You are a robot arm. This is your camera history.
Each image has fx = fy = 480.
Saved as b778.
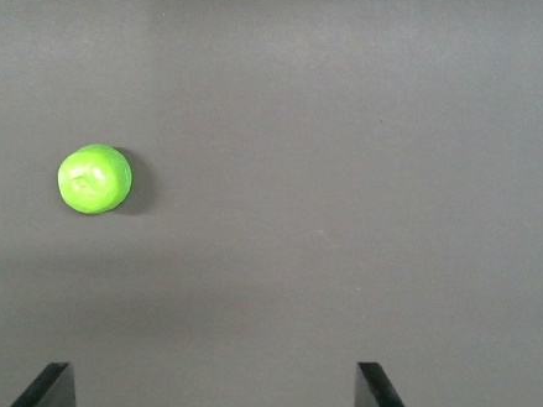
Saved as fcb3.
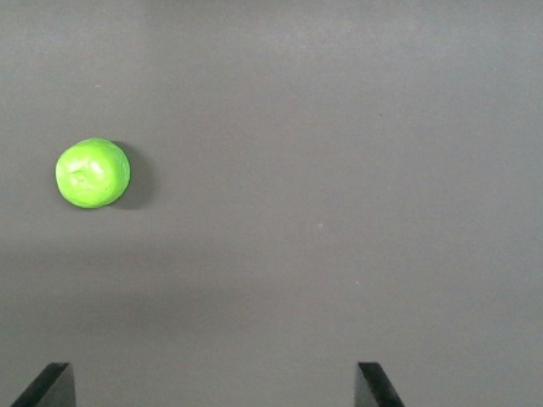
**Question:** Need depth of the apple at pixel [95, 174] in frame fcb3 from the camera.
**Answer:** 19.8 inches

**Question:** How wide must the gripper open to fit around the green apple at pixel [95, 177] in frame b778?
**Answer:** 3.1 inches

